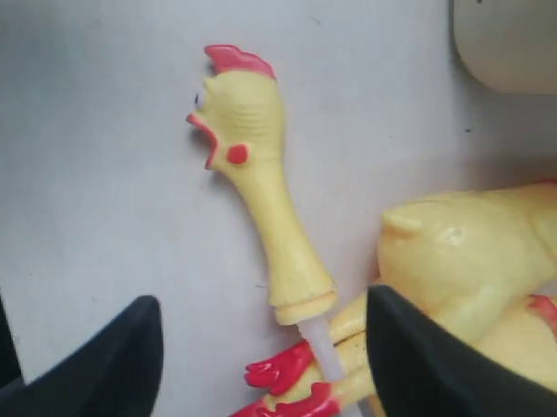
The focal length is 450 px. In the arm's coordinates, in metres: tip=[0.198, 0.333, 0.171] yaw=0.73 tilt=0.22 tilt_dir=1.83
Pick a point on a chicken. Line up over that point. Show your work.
Chicken: pixel (466, 254)
Where the gripper would land: (231, 209)
Offset right in the image ≈ 0.117 m
Offset up in the image ≈ -0.011 m
Image right, in the arm's axes = (cos(yaw), sin(yaw)) = (cos(0.73), sin(0.73)) = (0.745, 0.667)
Image up, in the arm's axes = (-sin(yaw), cos(yaw)) = (-0.667, 0.745)
Move = offset right × image right + offset up × image up = 0.117 × (0.745, 0.667) + (-0.011) × (-0.667, 0.745) = (0.095, 0.070) m
Target = tip + move = (0.198, 0.333) + (0.095, 0.070) = (0.293, 0.403) m
Length of the move = √(0.095² + 0.070²) = 0.118 m
Lined up before the move (within 0.02 m)? 0.118 ≥ 0.02, so no
